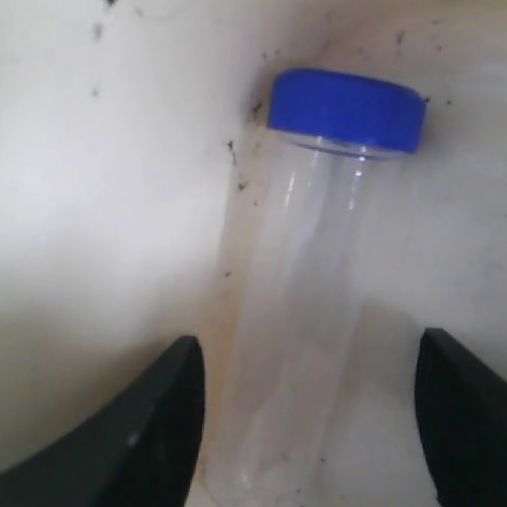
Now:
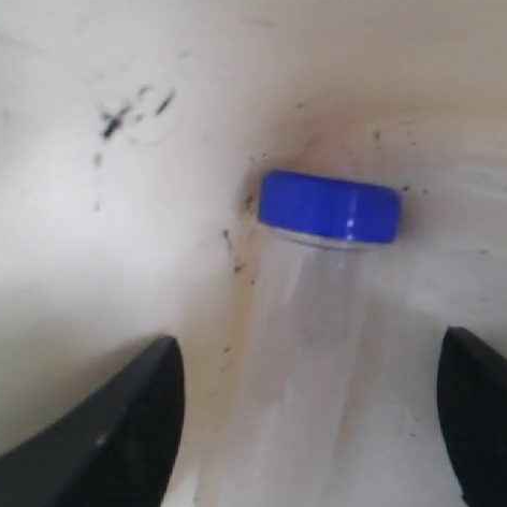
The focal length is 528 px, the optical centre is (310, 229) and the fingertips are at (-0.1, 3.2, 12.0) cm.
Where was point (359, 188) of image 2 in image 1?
[381, 86]
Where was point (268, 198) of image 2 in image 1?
[280, 98]
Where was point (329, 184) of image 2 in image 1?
[349, 80]
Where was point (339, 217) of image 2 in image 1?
[358, 119]
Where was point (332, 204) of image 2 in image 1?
[351, 104]
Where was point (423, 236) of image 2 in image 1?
[445, 151]
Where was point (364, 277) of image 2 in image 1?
[378, 193]
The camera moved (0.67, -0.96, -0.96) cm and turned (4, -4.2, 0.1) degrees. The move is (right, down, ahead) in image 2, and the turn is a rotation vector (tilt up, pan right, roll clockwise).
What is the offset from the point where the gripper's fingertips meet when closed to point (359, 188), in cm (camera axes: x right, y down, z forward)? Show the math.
In image 1: (381, 86)
Lens distortion: small
Corrected for the turn = (381, 86) rotated by (-4, 4.2, -0.1) degrees = (419, 123)
Disparity in y = 123 − 188 = -65 px
Pixels from centre = 123 − 229 = -106 px
Depth = (focal length × move down − pixels from centre × move ahead) ÷ disparity = (528 × (-0.96) − (-106) × (-0.96)) ÷ (-65) = (-506.88 − 101.76) ÷ (-65) = -608.64 ÷ (-65) = 9.4 cm
Right of the camera = (x − centre x) × depth ÷ focal length = (359 − 310) × 9.4 ÷ 528 = 0.9 cm
Down from the camera = (y − centre y) × depth ÷ focal length = (188 − 229) × 9.4 ÷ 528 = -0.7 cm
From the fingertips = (right, down, depth) − fingertips = (0.9, -0.7, 9.4) − (-0.1, 3.2, 12.0) = (1.0, -3.9, -2.6) cm
Between the fingers? no
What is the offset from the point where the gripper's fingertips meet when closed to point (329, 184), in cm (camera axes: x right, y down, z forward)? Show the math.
In image 1: (349, 80)
Lens distortion: small
Corrected for the turn = (349, 80) rotated by (-4, 4.2, -0.1) degrees = (387, 118)
Disparity in y = 118 − 184 = -66 px
Pixels from centre = 118 − 229 = -111 px
Depth = (focal length × move down − pixels from centre × move ahead) ÷ disparity = (528 × (-0.96) − (-111) × (-0.96)) ÷ (-66) = (-506.88 − 106.56) ÷ (-66) = -613.44 ÷ (-66) = 9.3 cm
Right of the camera = (x − centre x) × depth ÷ focal length = (329 − 310) × 9.3 ÷ 528 = 0.3 cm
Down from the camera = (y − centre y) × depth ÷ focal length = (184 − 229) × 9.3 ÷ 528 = -0.8 cm
From the fingertips = (right, down, depth) − fingertips = (0.3, -0.8, 9.3) − (-0.1, 3.2, 12.0) = (0.4, -4.0, -2.7) cm
Between the fingers? no
